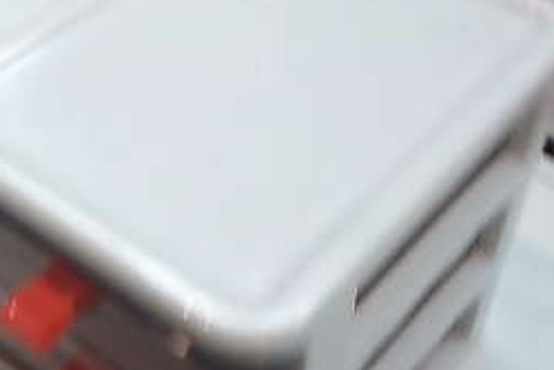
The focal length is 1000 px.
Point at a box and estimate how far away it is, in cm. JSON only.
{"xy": [224, 196], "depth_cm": 25.3}
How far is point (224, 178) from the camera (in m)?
0.258
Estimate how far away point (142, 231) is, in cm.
24.4
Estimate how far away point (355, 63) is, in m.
0.291
